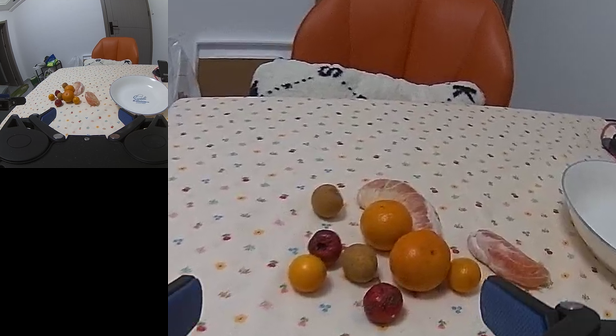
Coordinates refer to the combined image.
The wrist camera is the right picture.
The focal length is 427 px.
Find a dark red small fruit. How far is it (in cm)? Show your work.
Pixel: (324, 246)
Edge pixels: (312, 235), (340, 256)
Size in the image = sqrt((340 - 312)^2 + (256 - 235)^2) = 35 px
Physical size ≈ 2.4 cm
Depth = focal length * physical size / size in the image = 427 * 2.4 / 35 = 29.3 cm
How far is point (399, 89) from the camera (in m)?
0.839
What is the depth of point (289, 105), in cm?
55.3
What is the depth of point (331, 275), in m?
0.292
